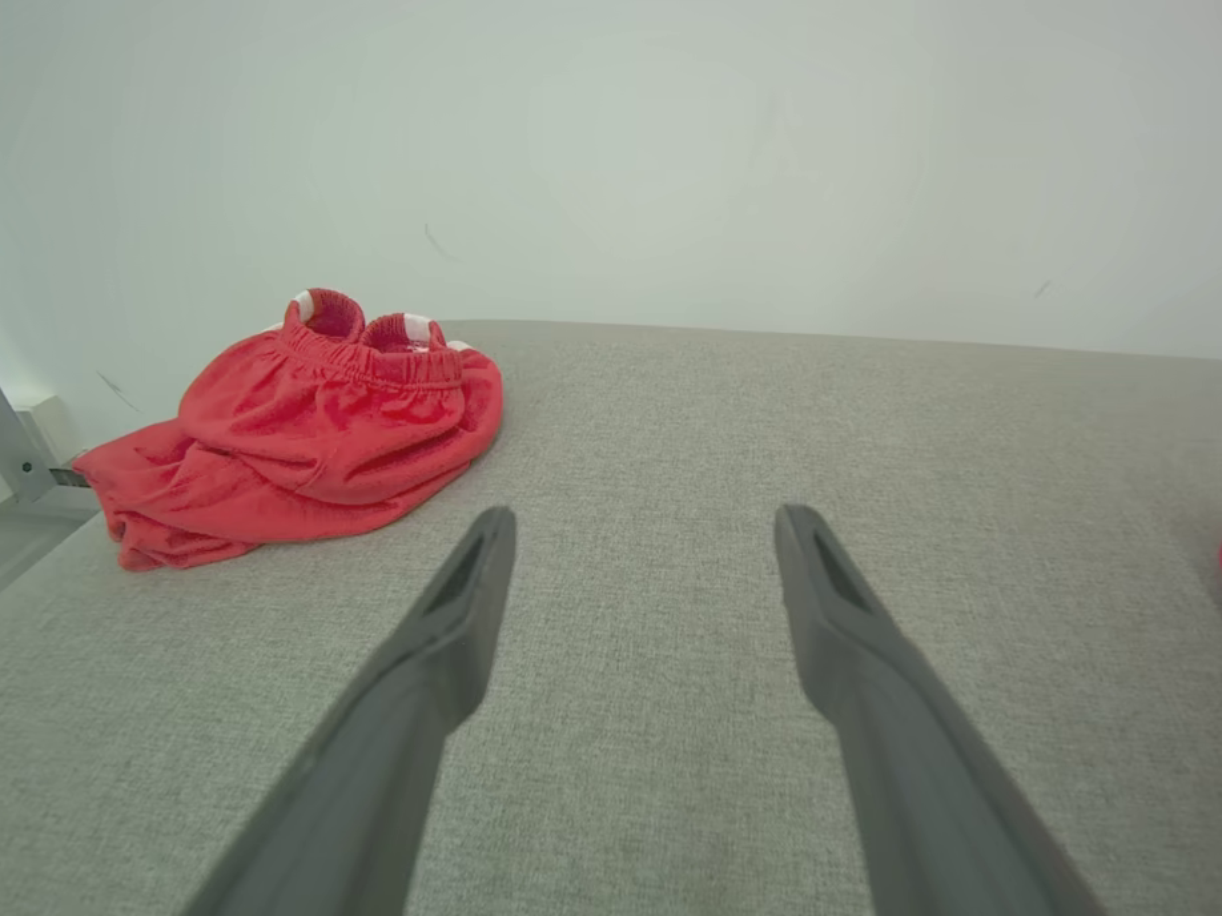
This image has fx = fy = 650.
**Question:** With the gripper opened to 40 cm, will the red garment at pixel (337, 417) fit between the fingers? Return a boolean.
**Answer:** true

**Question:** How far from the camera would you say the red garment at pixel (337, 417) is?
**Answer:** Looks like 28.1 cm.

